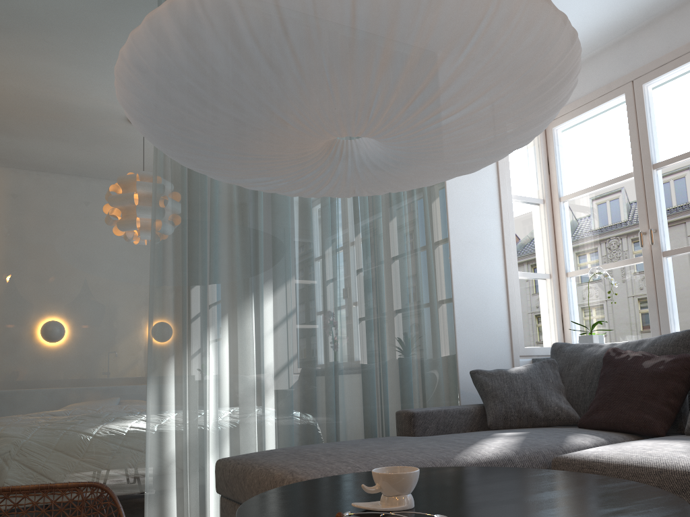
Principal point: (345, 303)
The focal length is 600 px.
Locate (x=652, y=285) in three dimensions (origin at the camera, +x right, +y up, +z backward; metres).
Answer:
(1.81, 0.10, -3.51)

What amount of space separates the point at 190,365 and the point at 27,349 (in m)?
0.68

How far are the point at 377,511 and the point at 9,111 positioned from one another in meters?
2.41

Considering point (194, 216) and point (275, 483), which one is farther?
point (194, 216)

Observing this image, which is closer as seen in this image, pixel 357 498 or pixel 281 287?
pixel 357 498

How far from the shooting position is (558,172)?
22021 millimetres

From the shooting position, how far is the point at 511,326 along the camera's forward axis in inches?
151

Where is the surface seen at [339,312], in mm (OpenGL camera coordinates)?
(-27, -51, -3224)

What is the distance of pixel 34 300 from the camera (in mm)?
2500

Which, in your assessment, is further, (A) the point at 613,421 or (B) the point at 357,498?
(A) the point at 613,421

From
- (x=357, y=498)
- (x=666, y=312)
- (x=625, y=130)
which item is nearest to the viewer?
(x=357, y=498)

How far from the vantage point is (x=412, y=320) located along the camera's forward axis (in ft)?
11.3

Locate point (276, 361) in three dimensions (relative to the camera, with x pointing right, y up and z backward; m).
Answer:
(-0.34, -0.30, -3.00)

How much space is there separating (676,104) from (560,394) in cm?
2847

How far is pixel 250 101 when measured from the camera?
1604 mm

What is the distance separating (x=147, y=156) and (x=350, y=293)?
1240 mm

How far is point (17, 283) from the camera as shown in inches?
97.6

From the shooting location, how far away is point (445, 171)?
2.17m

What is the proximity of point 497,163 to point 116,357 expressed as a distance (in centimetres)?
269

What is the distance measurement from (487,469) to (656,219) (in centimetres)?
263

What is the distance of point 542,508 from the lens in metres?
1.06

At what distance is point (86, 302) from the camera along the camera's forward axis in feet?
8.53

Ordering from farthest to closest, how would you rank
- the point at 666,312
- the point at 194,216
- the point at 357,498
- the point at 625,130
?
the point at 625,130 → the point at 666,312 → the point at 194,216 → the point at 357,498
